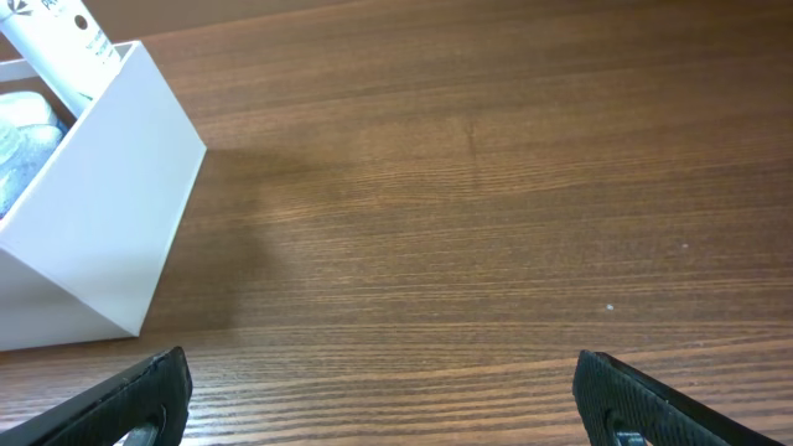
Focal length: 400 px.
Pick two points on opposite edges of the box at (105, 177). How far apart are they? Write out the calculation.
Physical span ≈ 20.8 cm
Edges: (45, 345), (149, 57)
Span in the image = √((149 − 45)² + (345 − 57)²) = 306 px
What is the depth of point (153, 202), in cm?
28.2
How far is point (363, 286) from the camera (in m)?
0.25
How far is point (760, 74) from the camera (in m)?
0.34
